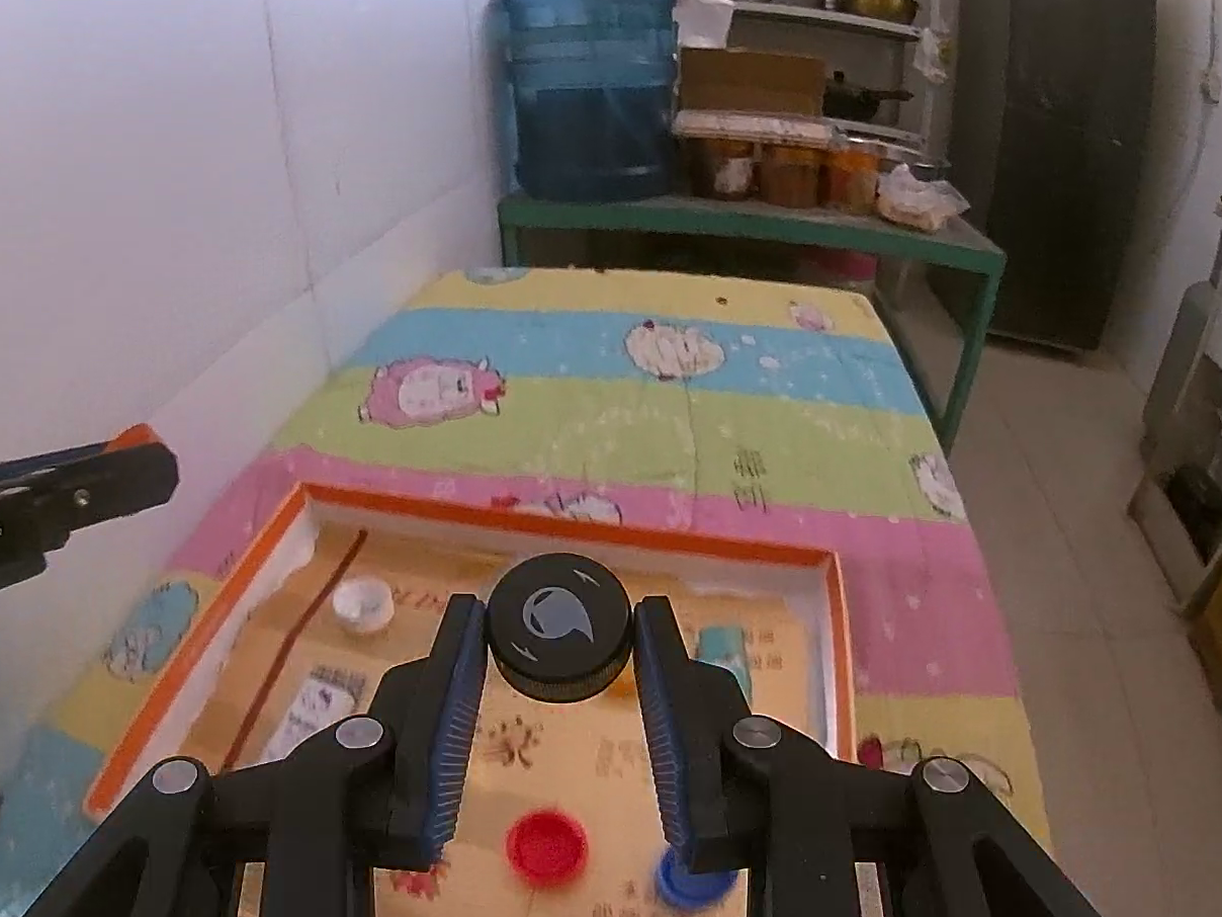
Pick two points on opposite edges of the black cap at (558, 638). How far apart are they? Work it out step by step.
Physical size ≈ 3.0 cm
Opposite edges: (558, 554), (558, 701)
Apparent size = 701 - 554 = 147 px
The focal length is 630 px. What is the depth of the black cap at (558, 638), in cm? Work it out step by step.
Distance from the camera = focal length * physical size / apparent size = 630 * 3.0 / 147 = 12.9 cm
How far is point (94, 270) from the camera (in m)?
0.271
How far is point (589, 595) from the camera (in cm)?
12.1
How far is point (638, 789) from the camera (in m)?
0.225
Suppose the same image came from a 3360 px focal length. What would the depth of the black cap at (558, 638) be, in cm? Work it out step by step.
Distance from the camera = focal length * physical size / apparent size = 3360 * 3.0 / 147 = 68.6 cm
